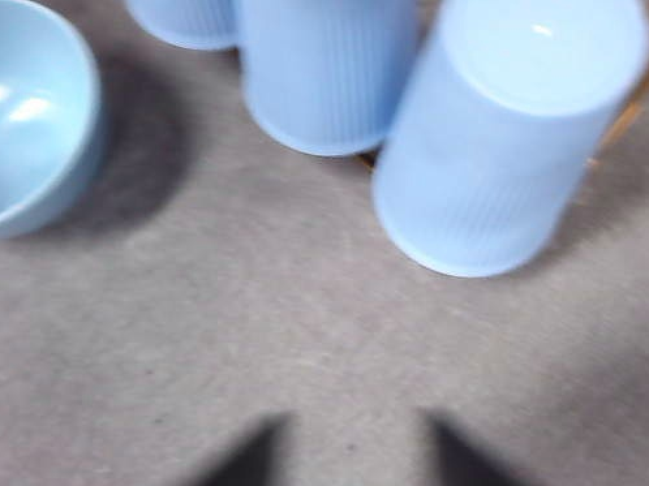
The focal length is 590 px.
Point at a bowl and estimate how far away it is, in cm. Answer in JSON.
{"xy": [17, 128], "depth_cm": 31.8}
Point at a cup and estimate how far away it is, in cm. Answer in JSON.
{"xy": [529, 65], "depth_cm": 16.0}
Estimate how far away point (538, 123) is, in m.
0.162
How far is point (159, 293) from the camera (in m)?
0.301
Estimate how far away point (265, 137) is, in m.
0.320
